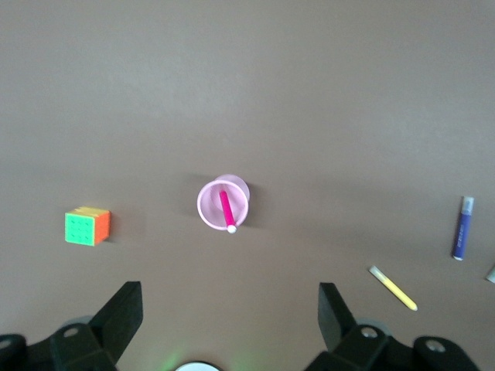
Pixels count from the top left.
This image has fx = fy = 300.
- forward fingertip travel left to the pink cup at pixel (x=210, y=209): 17 inches
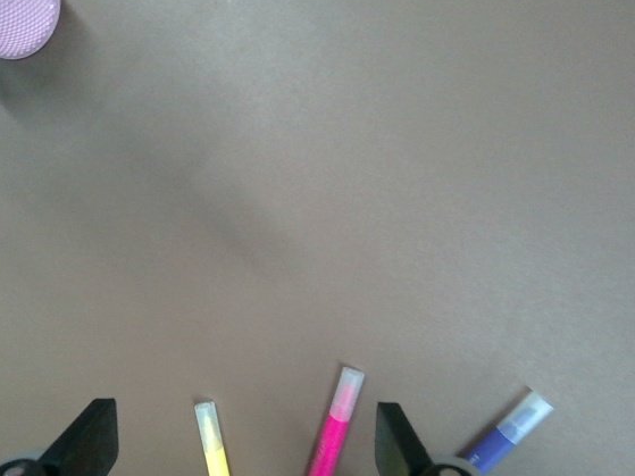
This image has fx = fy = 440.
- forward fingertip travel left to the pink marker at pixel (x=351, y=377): 6 inches
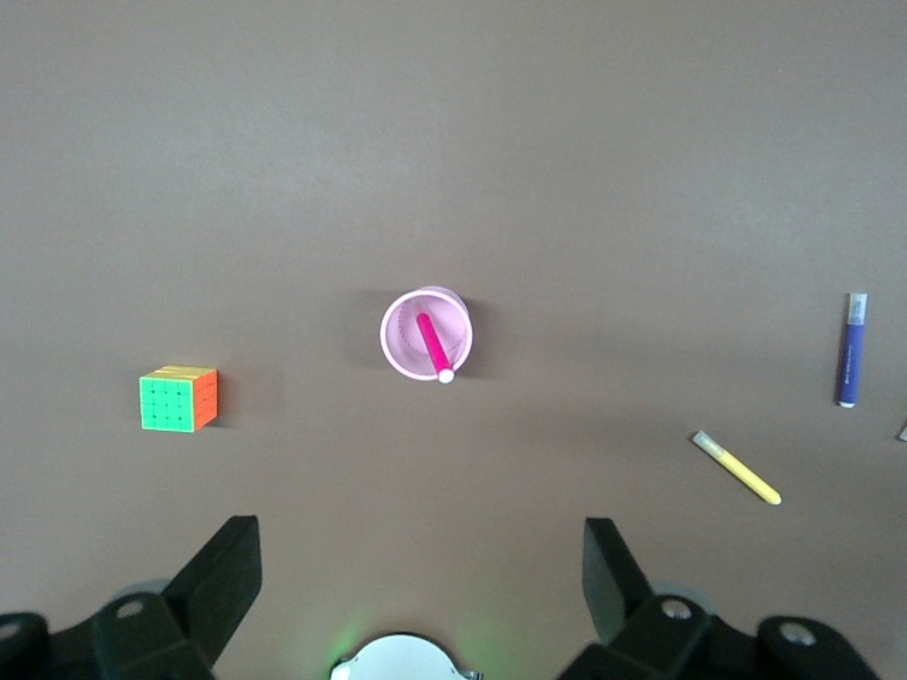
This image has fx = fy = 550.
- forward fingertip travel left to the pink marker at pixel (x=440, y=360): 15 inches
